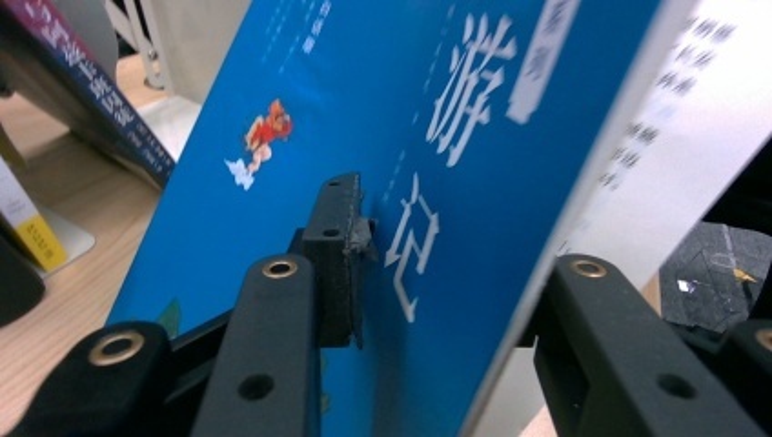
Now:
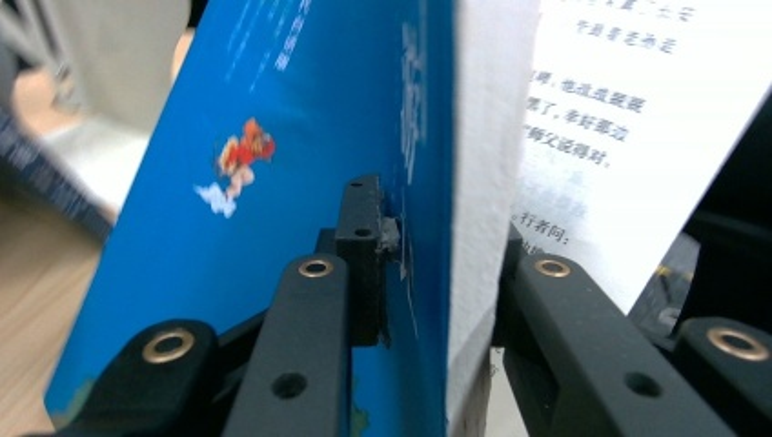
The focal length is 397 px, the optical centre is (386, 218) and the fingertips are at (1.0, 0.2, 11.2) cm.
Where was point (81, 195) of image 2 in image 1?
[166, 152]
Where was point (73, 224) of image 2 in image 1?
[159, 178]
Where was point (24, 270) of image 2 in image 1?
[119, 218]
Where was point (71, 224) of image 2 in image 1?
[157, 177]
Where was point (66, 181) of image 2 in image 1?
[155, 139]
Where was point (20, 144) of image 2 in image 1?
[123, 105]
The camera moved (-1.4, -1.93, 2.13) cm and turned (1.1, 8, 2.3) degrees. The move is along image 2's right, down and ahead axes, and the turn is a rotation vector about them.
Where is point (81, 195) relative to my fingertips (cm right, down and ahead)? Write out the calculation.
In image 1: (166, 152)
Lens distortion: small
With the camera's turn undone = (166, 152) rotated by (-1.1, -8, -2.3) degrees = (85, 165)
Parallax in y = 165 - 195 = -30 px
Pixels from centre = 165 - 218 = -53 px
Depth = (focal length * move down - pixels from centre * move ahead) / parallax = (397 * (-1.93) - (-53) * 2.13) / (-30) = (-766.21 - (-112.89)) / (-30) = -653.32 / (-30) = 21.8 cm
Right of the camera ≈ -17.0 cm
Down from the camera ≈ -1.3 cm
Offset = (right, down, depth) - fingertips = (-17.0, -1.3, 21.8) - (1.0, 0.2, 11.2) = (-18.0, -1.5, 10.6) cm
Between the fingers? no
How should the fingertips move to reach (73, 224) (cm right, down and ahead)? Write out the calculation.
In image 1: (159, 178)
Lens distortion: small
With the camera's turn undone = (159, 178) rotated by (-1.1, -8, -2.3) degrees = (77, 193)
Parallax in y = 193 - 224 = -31 px
Pixels from centre = 193 - 218 = -25 px
Depth = (focal length * move down - pixels from centre * move ahead) / parallax = (397 * (-1.93) - (-25) * 2.13) / (-31) = (-766.21 - (-53.25)) / (-31) = -712.96 / (-31) = 23.0 cm
Right of the camera ≈ -18.3 cm
Down from the camera ≈ 0.4 cm
Offset = (right, down, depth) - fingertips = (-18.3, 0.4, 23.0) - (1.0, 0.2, 11.2) = (-19.3, 0.2, 11.8) cm
Between the fingers? no
